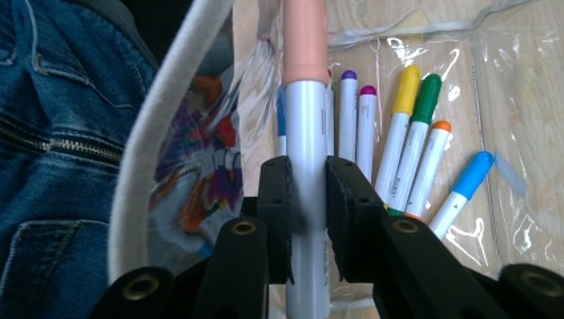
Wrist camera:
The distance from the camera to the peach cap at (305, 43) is 4.2 inches.
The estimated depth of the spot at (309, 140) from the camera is 4.2 inches.
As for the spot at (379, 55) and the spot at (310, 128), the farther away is the spot at (379, 55).
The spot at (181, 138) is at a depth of 11.1 inches.
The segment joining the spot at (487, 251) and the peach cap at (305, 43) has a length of 10.7 inches.
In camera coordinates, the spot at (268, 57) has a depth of 10.5 inches.
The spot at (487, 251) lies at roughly 10.4 inches from the camera.
